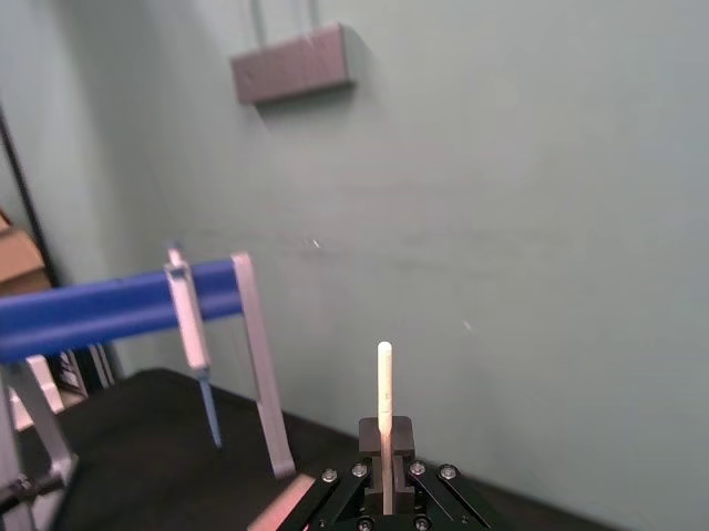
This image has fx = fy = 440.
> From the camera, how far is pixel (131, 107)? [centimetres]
Maybe 111.3 cm.
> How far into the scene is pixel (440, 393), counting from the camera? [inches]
It's roughly 33.5 in from the lens.
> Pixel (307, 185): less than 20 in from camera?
No.
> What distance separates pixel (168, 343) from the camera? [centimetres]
I'd say 137.9 cm.
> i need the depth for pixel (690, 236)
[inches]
Somewhere near 22.0 in.
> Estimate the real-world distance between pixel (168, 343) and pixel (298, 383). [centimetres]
54.5 cm or so.
